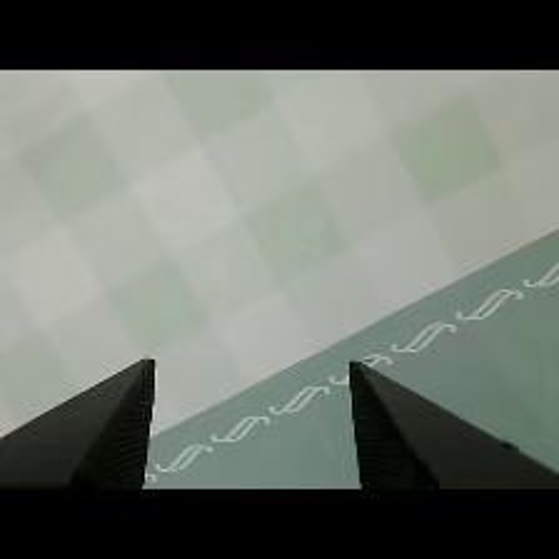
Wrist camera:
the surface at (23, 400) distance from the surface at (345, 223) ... 19.3 cm
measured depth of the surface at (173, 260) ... 29.7 cm
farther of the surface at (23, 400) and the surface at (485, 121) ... the surface at (23, 400)
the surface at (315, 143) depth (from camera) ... 28.0 cm
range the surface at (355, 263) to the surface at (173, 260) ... 9.0 cm
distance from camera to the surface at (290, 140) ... 28.0 cm
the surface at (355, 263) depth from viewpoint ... 29.3 cm
